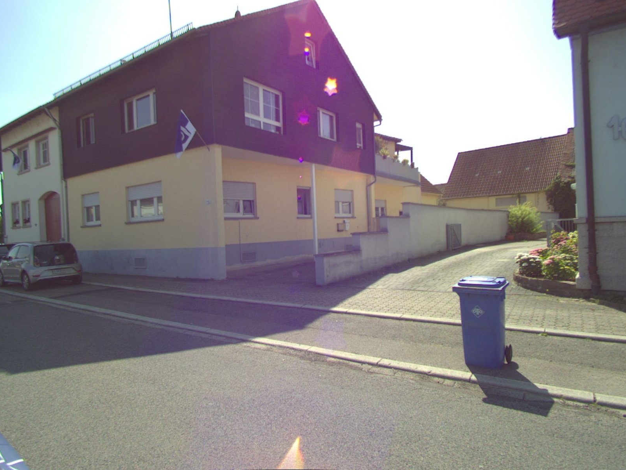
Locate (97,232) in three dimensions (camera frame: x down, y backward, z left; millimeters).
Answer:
(-106, -15634, 8884)

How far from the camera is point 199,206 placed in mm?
12323

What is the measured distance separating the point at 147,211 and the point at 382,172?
12.8 meters

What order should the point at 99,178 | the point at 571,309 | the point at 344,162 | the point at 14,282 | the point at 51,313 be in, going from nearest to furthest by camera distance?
1. the point at 571,309
2. the point at 51,313
3. the point at 14,282
4. the point at 99,178
5. the point at 344,162

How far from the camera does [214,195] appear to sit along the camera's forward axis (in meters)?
11.9

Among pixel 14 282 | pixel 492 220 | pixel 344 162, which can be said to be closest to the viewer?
pixel 14 282

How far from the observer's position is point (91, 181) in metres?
15.8

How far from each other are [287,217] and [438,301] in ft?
31.9

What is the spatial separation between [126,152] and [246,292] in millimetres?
8275

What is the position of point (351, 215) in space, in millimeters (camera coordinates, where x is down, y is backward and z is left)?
(-949, -19747, -1911)

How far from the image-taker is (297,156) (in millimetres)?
15178

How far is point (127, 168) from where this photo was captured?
14.4m

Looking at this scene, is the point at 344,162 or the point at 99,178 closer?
the point at 99,178

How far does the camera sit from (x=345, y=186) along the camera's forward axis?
1929 centimetres

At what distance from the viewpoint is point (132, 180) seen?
14255 millimetres

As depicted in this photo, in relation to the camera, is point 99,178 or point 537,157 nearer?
point 99,178

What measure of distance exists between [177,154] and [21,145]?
14.0 meters

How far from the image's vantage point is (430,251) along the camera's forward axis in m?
16.4

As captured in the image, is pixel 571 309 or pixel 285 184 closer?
pixel 571 309

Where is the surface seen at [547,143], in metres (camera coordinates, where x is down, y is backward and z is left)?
(-9.20, -41.61, -24.15)

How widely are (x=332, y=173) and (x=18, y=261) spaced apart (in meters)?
12.7

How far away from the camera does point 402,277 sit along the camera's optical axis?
36.0 feet

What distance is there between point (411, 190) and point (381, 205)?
3836 millimetres
